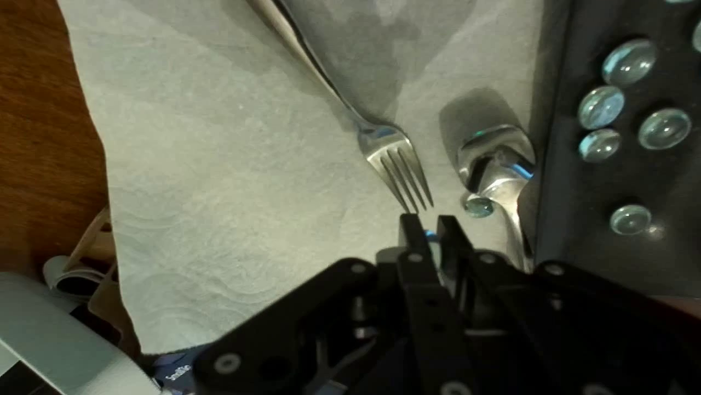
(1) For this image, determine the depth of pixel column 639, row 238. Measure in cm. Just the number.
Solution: 22.8
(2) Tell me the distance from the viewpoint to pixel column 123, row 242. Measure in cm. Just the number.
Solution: 25.7
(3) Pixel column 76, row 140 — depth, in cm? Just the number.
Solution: 22.8
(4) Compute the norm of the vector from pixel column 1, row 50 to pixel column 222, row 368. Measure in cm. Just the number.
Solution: 21.1
